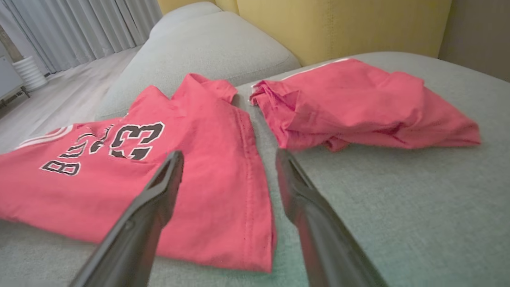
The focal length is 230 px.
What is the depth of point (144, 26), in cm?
323.0
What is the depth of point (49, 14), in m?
2.977
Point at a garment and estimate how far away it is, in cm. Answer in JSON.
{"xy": [342, 103], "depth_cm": 19.7}
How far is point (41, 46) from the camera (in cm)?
316.1
